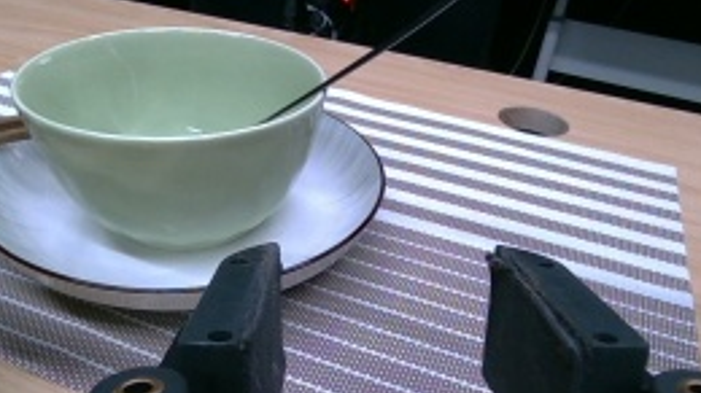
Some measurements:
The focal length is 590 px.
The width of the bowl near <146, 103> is 9.9 centimetres.
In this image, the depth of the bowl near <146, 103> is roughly 28.4 centimetres.
